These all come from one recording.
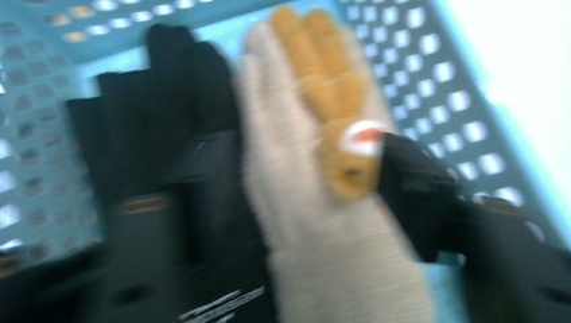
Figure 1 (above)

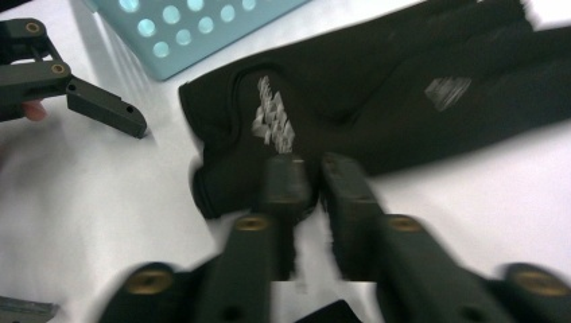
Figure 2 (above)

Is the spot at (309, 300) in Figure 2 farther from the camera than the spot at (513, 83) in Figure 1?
No
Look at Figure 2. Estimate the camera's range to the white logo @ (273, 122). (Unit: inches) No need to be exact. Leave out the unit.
5
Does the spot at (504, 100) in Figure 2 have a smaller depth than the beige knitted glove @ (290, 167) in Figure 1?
Yes
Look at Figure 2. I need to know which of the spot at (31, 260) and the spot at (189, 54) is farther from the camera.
spot at (189, 54)
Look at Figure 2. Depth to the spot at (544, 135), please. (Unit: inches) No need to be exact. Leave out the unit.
5
